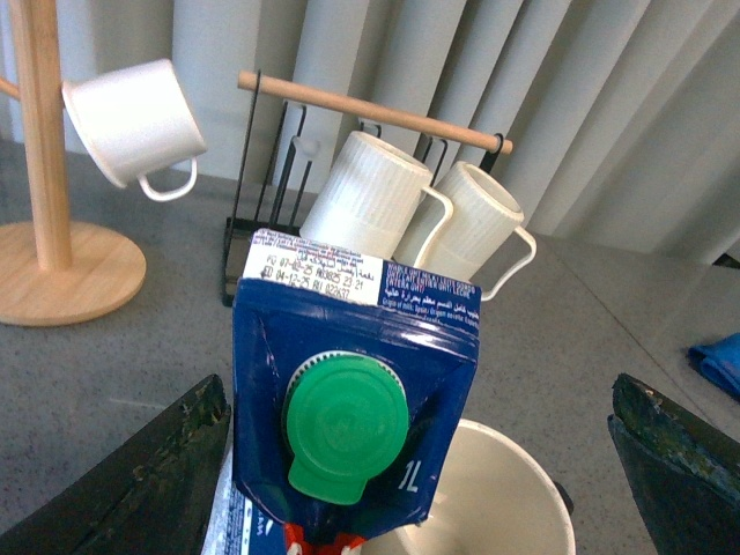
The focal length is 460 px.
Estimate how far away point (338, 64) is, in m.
0.501
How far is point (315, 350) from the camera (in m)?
0.089
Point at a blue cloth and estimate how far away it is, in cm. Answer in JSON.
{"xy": [718, 361], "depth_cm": 53.8}
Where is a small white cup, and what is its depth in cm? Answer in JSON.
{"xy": [132, 118], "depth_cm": 28.7}
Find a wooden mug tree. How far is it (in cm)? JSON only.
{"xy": [67, 272], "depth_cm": 35.0}
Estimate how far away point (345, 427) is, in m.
0.087
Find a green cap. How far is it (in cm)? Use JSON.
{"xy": [348, 409], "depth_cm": 8.7}
